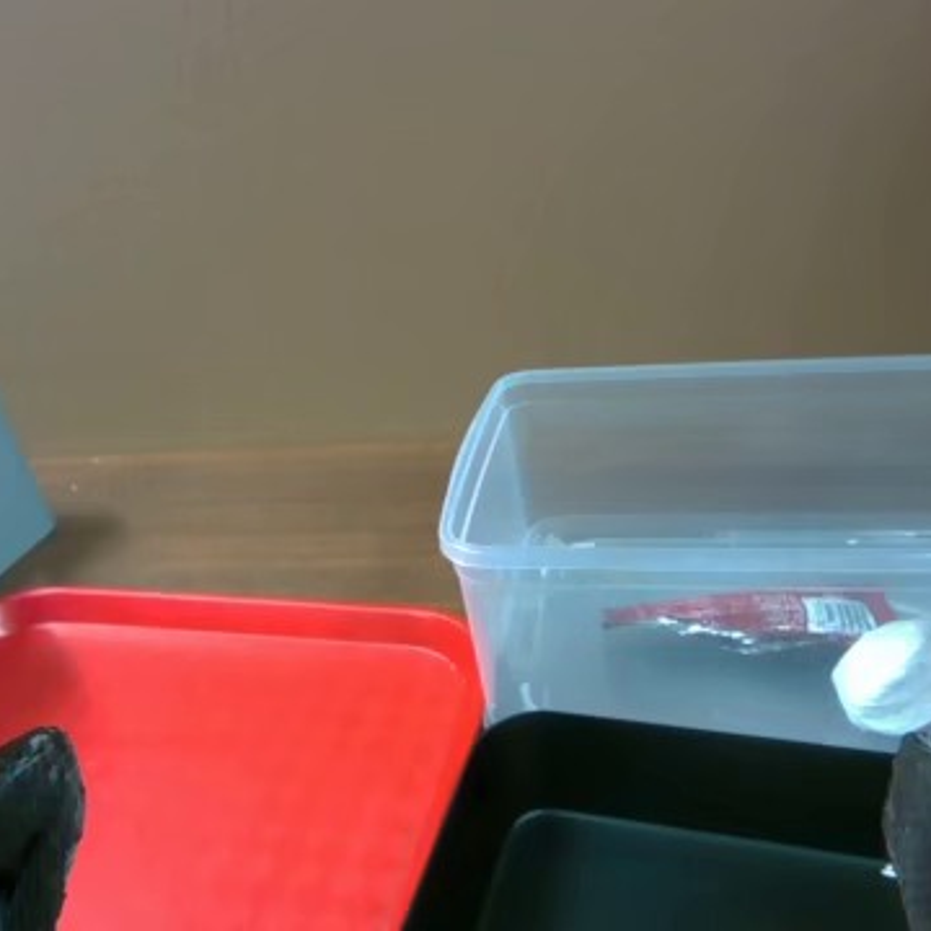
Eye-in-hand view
**Question:** In the image from the wrist camera, what shift lines the gripper up on the black tray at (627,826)?
**Answer:** 5.1 cm right / 17.6 cm down

**Question:** How far must the jaws travel forward to reach the level of the black tray?
**Answer:** about 15.1 cm

